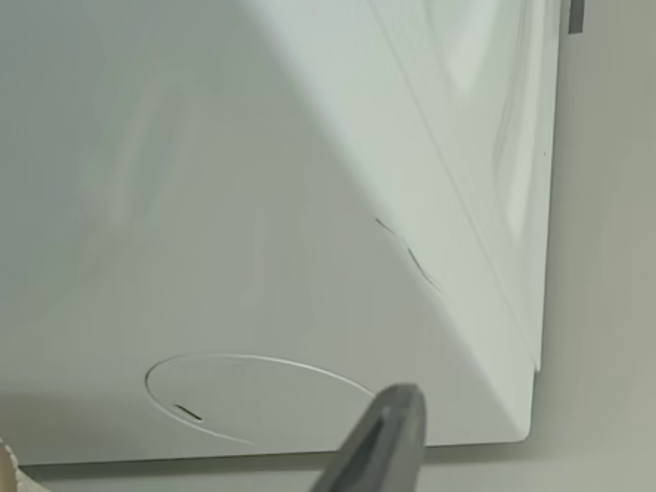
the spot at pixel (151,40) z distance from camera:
19cm.
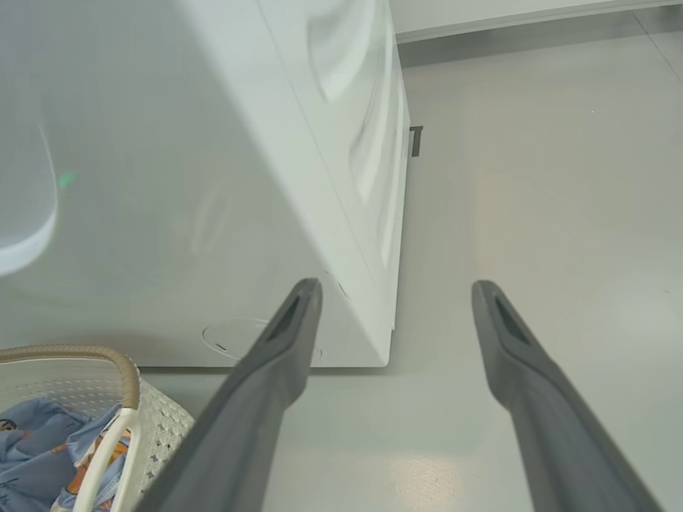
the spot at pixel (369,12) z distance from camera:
38cm.
